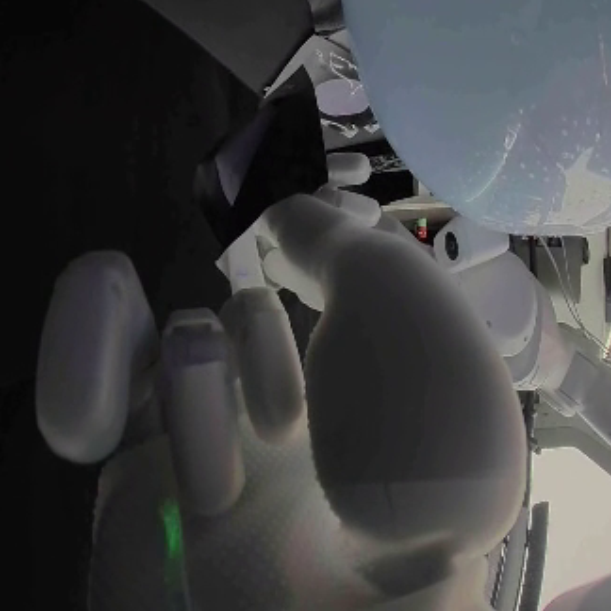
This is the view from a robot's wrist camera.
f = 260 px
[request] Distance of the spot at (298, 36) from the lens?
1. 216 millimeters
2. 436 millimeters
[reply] 1
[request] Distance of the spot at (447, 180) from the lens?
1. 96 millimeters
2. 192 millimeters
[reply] 1
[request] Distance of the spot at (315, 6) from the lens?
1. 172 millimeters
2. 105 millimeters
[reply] 1
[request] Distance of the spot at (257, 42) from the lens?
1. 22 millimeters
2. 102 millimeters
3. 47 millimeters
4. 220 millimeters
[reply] 4
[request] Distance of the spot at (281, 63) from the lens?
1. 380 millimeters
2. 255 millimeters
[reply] 2
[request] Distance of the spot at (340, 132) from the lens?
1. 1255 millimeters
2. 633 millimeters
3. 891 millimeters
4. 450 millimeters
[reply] 4
